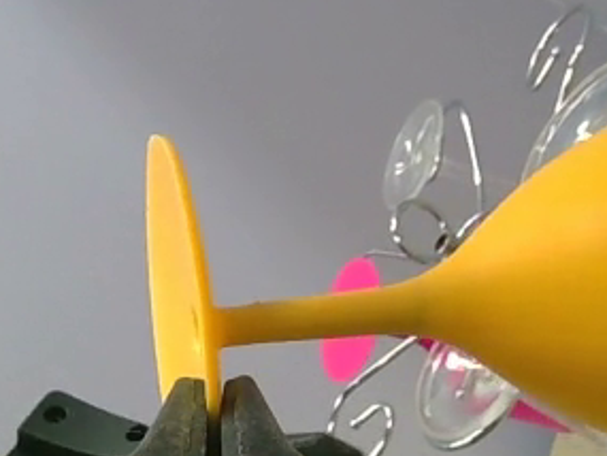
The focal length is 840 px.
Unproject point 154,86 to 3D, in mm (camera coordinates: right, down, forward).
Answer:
(-140, -131, 786)

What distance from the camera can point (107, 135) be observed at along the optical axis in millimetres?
766

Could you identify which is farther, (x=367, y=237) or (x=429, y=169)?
(x=367, y=237)

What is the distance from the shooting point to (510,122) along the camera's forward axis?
0.909 m

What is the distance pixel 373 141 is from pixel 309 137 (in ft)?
0.220

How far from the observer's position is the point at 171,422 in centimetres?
11.5

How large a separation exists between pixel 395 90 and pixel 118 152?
0.288 m

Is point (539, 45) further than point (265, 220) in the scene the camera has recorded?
Yes

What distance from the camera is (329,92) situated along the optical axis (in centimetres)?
84.4

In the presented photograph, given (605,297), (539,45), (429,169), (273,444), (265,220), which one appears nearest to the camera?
(273,444)

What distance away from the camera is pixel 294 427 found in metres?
0.779

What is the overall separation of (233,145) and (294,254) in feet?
0.389

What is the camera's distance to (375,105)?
0.858 meters

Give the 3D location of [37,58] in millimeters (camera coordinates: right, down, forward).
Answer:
(-242, -153, 756)

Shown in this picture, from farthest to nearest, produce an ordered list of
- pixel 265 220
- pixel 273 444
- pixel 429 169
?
pixel 265 220
pixel 429 169
pixel 273 444

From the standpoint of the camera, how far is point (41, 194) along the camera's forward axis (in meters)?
0.739

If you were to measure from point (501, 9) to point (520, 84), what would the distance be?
8.1 cm

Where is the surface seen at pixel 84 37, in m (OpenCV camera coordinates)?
(-0.203, -0.175, 0.772)

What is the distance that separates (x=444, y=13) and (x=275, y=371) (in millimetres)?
410

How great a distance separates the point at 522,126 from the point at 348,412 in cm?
35.6

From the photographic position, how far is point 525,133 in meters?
0.914

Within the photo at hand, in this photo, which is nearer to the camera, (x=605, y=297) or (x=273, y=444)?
(x=273, y=444)

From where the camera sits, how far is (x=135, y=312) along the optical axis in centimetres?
74.9
